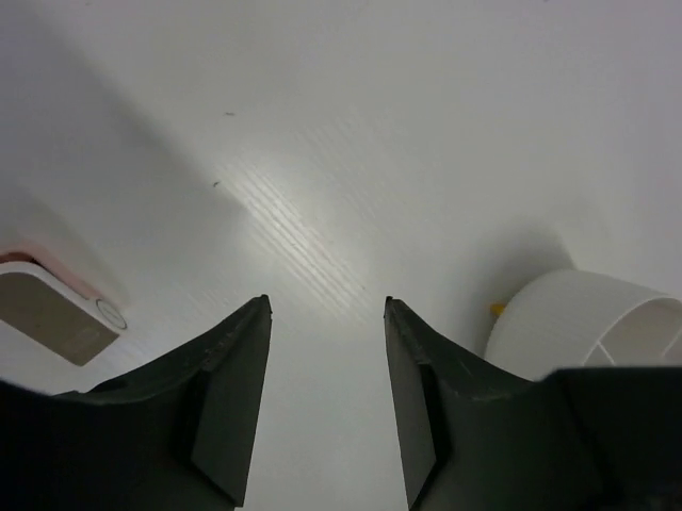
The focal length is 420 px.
(1) I'd like to know which is nearer the camera: pixel column 283, row 459 or pixel column 114, row 456.
Solution: pixel column 114, row 456
(2) What is the depth value of pixel column 176, row 282, in cm? Round it. Number only.
Solution: 24
(3) How much farther into the scene does pixel column 618, row 133 lie than pixel column 566, row 296, in cm? Round it. Number only.
Solution: 6
(4) Next, the distance between pixel column 114, row 456 and pixel column 176, row 282. [cm] Round it. Number only.
Solution: 20
(5) Find the distance between pixel column 294, row 276 and the camera. [cm] Round it. Number only.
Solution: 27
(6) I'm wondering how far pixel column 283, row 459 is from pixel column 618, row 133. [cm] Round it. Number only.
Solution: 38
(7) How far is pixel column 353, row 232 to pixel column 294, row 276, in cm? Round it. Number only.
Solution: 5
(8) I need to know if pixel column 353, row 232 is closer than 40 cm to the camera. Yes or no?
Solution: yes
